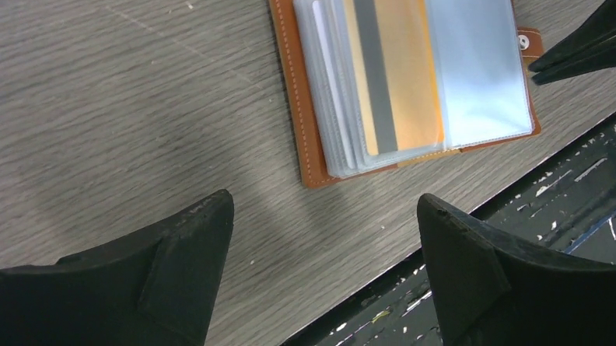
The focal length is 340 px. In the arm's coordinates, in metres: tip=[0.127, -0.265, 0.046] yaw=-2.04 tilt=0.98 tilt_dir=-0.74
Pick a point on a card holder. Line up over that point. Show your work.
Card holder: at (316, 178)
Where the gripper would land: (302, 197)
Gap right in the image ≈ 0.007 m
Gap up in the image ≈ 0.010 m
Image right, in the arm's axes = (cos(yaw), sin(yaw)) = (cos(-2.04), sin(-2.04)) = (-0.452, -0.892)
Image up, in the arm's axes = (-sin(yaw), cos(yaw)) = (0.892, -0.452)
Move = gap right × image right + gap up × image up = 0.007 × (-0.452, -0.892) + 0.010 × (0.892, -0.452) = (0.006, -0.011) m
New position = tip + move = (0.127, -0.265) + (0.006, -0.011) = (0.133, -0.276) m
Distance to move = √(0.006² + (-0.011)²) = 0.013 m
Lined up before moving (within 0.02 m)? 0.013 < 0.02, so yes
